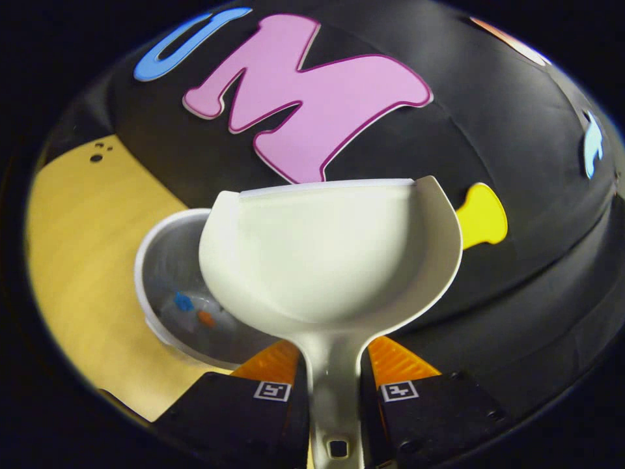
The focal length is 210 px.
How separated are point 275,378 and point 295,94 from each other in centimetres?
36.4

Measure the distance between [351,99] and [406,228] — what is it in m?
0.229

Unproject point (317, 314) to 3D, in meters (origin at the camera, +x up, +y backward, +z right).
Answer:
(-0.070, -0.149, 0.003)

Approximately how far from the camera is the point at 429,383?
0.181ft

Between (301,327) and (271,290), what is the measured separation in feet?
0.148

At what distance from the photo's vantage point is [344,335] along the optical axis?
11.7 centimetres

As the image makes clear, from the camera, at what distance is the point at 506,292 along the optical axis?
0.369 meters

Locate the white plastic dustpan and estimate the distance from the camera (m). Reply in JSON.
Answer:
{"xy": [327, 260], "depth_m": 0.166}

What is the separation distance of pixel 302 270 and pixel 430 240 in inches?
4.35

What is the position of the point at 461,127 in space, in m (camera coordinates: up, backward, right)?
(0.192, -0.217, 0.221)

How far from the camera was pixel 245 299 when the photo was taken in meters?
0.146

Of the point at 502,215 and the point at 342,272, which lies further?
the point at 502,215

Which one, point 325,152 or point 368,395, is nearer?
point 368,395

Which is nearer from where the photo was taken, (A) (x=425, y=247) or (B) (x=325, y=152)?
(A) (x=425, y=247)

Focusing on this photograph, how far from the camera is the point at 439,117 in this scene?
219mm

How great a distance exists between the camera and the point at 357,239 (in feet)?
0.553

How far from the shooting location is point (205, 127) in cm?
31.1

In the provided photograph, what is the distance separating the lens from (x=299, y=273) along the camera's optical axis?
6.51 inches
